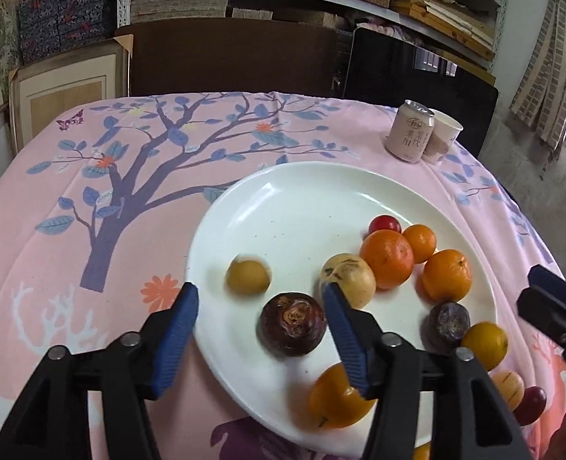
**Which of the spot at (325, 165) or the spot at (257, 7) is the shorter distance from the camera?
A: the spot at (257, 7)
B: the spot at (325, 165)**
B

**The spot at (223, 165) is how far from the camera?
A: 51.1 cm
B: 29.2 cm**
B

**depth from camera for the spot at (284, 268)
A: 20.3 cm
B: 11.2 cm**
A

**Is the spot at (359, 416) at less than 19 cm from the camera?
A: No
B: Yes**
B

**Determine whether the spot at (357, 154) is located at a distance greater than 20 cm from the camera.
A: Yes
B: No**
A

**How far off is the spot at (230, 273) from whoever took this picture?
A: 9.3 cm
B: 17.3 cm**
B

